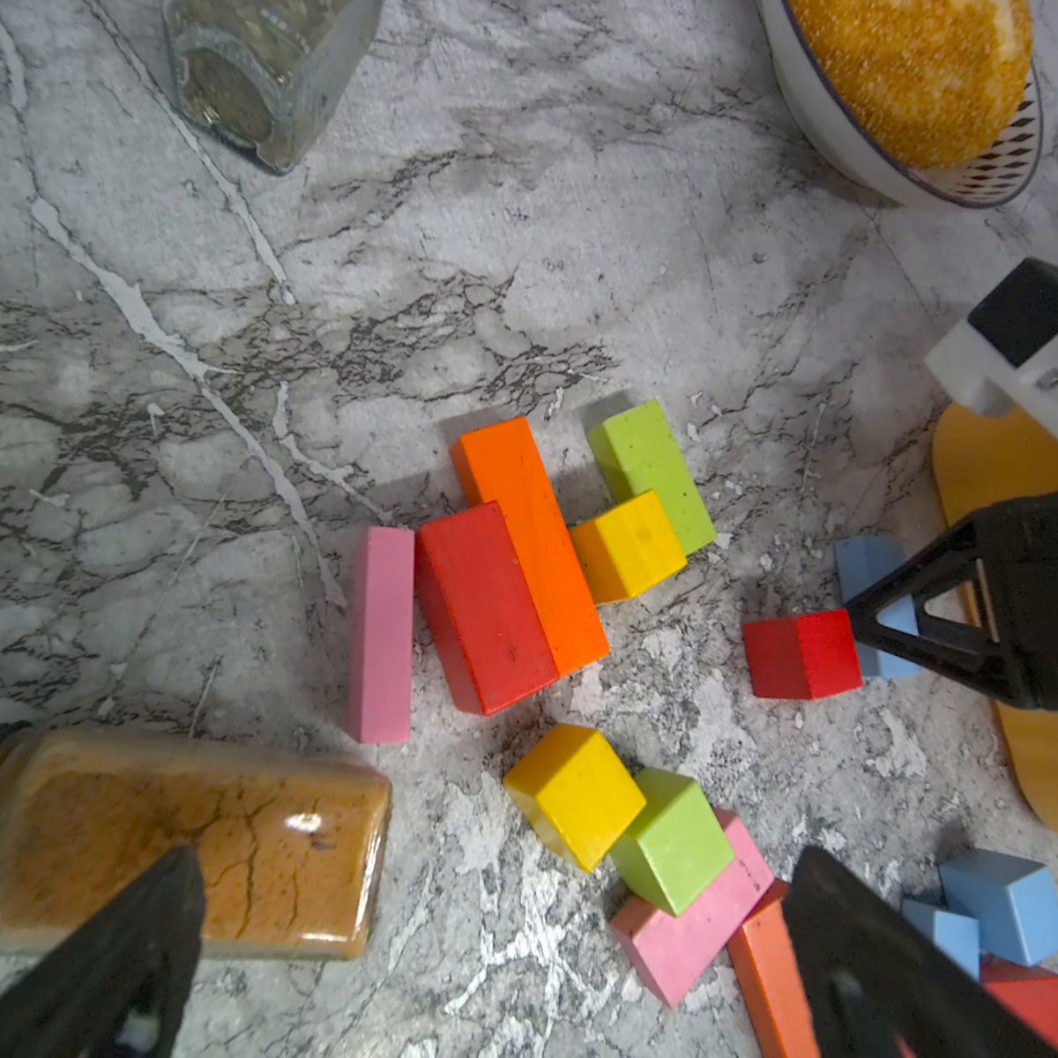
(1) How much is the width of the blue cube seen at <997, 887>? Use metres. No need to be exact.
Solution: 0.04 m
